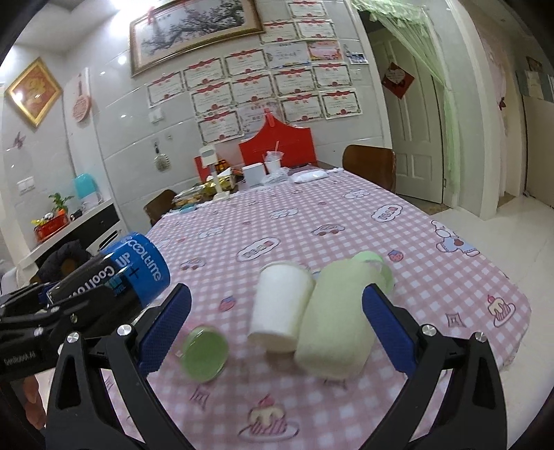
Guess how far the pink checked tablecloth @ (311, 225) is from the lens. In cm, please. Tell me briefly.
It's about 47.4 centimeters away.
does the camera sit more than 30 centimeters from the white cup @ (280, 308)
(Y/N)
N
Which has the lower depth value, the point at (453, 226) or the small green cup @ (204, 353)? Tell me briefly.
Should be the small green cup @ (204, 353).
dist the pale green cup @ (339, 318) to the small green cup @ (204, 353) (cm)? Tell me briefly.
About 13.4 centimeters, straight-line.
